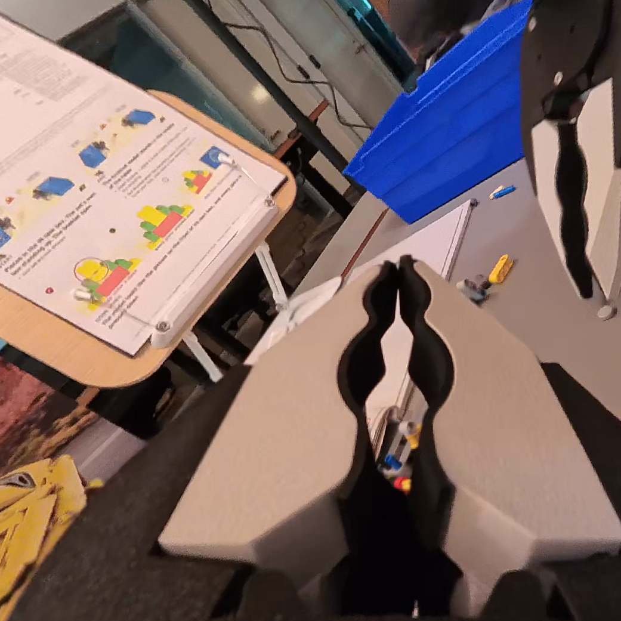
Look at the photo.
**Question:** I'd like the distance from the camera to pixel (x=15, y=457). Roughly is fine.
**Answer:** 42 centimeters

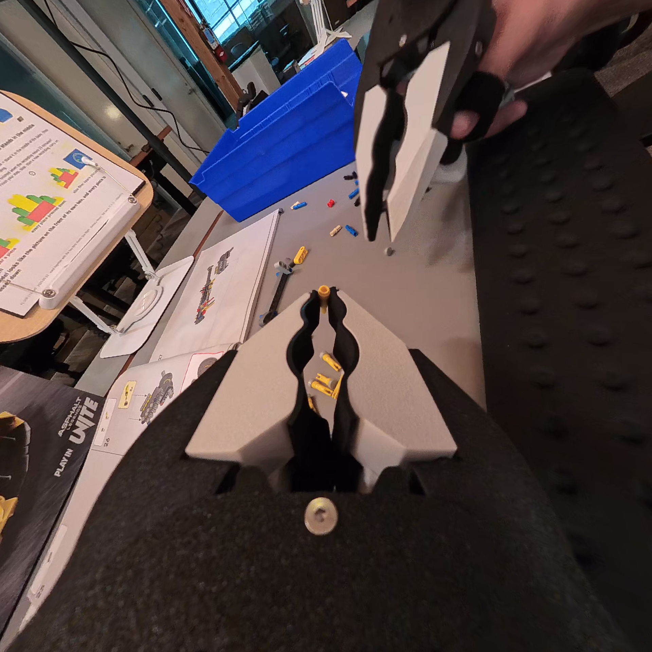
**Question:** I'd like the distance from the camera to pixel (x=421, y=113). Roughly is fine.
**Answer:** 16 centimeters

